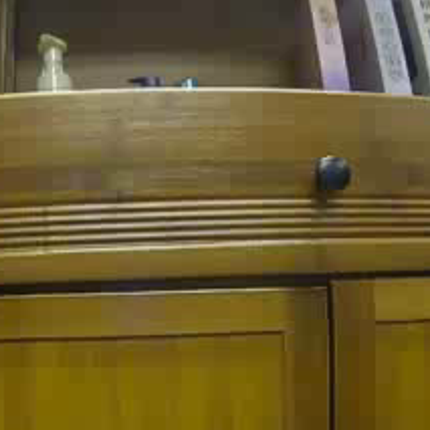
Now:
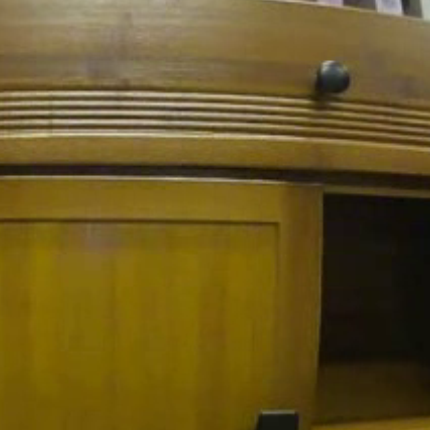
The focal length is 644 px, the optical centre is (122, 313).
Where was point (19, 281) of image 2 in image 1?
[22, 399]
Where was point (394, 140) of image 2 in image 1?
[400, 233]
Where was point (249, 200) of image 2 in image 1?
[252, 309]
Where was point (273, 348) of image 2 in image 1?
out of view
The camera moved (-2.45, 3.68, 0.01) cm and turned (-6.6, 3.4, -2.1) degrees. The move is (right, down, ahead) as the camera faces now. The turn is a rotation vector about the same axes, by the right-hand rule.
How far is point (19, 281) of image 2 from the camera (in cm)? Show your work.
Match in image 1: (22, 399)
Lens distortion: too large to triangulate
Depth by eye ≈ 41.7 cm
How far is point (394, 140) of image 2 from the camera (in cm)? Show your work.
Match in image 1: (400, 233)
Lens distortion: too large to triangulate
Depth by eye ≈ 42.7 cm
